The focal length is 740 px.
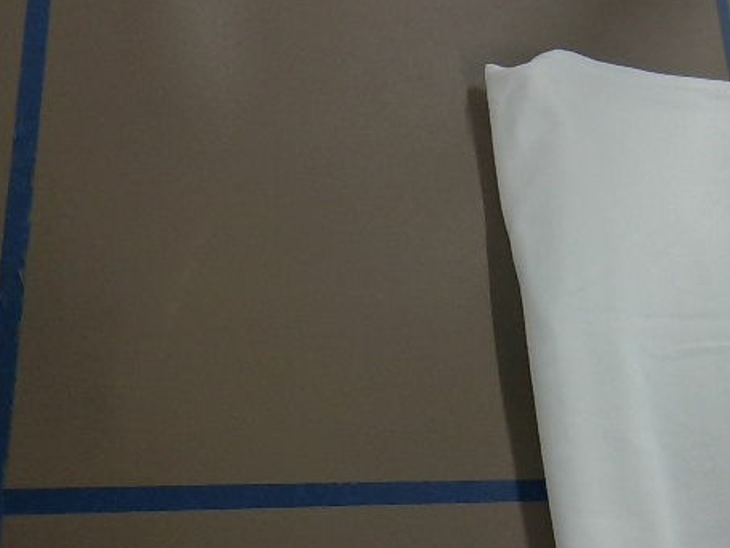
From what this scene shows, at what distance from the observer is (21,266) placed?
30.9 centimetres

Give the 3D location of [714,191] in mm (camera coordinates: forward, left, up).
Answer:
(429, -199, 47)

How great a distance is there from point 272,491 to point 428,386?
85 millimetres

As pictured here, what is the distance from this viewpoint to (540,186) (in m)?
0.39

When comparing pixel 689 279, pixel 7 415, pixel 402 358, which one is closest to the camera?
pixel 7 415

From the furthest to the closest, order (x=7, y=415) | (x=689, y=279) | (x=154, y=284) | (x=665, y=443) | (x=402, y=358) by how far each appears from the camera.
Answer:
(x=689, y=279) → (x=665, y=443) → (x=402, y=358) → (x=154, y=284) → (x=7, y=415)

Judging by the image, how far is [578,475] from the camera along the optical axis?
348mm

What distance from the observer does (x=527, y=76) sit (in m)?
0.40

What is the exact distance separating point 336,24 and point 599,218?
17.1 centimetres

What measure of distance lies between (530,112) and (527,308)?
0.349ft

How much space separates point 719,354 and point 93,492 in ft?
1.04

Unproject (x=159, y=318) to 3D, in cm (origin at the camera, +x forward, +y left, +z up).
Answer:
(31.8, 8.8, -1.9)

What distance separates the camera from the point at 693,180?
0.43m

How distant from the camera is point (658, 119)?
1.420 ft

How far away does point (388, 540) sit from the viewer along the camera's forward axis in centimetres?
31.5

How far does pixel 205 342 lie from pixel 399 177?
12.7 cm

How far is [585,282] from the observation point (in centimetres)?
38.5

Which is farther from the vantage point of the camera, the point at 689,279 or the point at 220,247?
the point at 689,279

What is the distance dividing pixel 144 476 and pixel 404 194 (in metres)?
0.18

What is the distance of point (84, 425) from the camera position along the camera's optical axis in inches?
11.68

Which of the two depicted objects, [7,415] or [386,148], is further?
[386,148]

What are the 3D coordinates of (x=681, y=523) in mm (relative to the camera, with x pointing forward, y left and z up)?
(355, -153, -121)

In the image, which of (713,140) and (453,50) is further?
(713,140)
